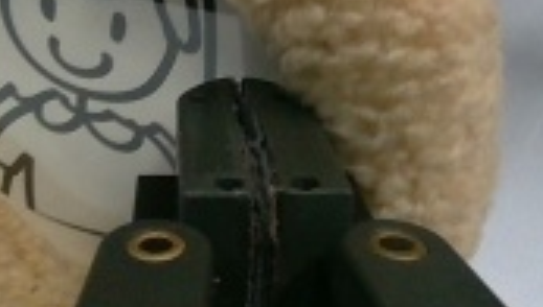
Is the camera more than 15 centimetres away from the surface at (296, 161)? No
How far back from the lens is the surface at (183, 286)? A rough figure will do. 7 centimetres
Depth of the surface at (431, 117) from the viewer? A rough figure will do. 9 centimetres
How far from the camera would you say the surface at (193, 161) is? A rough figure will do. 8 centimetres
